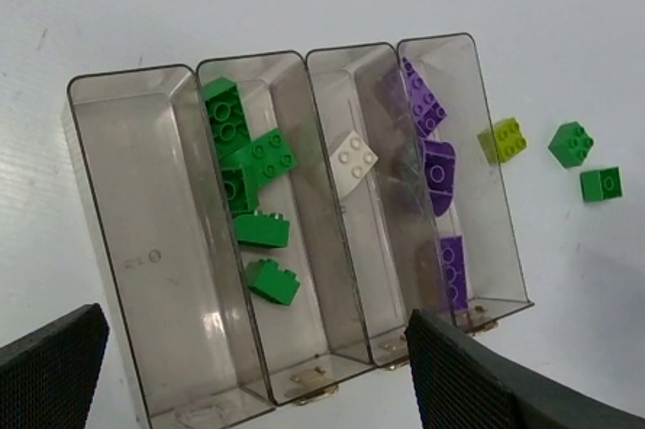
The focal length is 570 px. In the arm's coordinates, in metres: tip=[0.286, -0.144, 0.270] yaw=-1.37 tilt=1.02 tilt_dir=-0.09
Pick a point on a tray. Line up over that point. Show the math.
Tray: pixel (141, 276)
Going straight down, the gripper lands at: (111, 300)
Error right in the image ≈ 0.022 m
Error up in the image ≈ 0.016 m
Image right, in the arm's axes = (cos(yaw), sin(yaw)) = (cos(-1.37), sin(-1.37)) = (0.199, -0.980)
Image up, in the arm's axes = (-sin(yaw), cos(yaw)) = (0.980, 0.199)
Move = error right * image right + error up * image up = 0.022 * (0.199, -0.980) + 0.016 * (0.980, 0.199) = (0.020, -0.018) m
New position = tip + move = (0.286, -0.144) + (0.020, -0.018) = (0.306, -0.162) m
Length of the move = sqrt(0.020^2 + (-0.018)^2) = 0.027 m
Lined up already (within 0.02 m)? 0.027 >= 0.02, so no
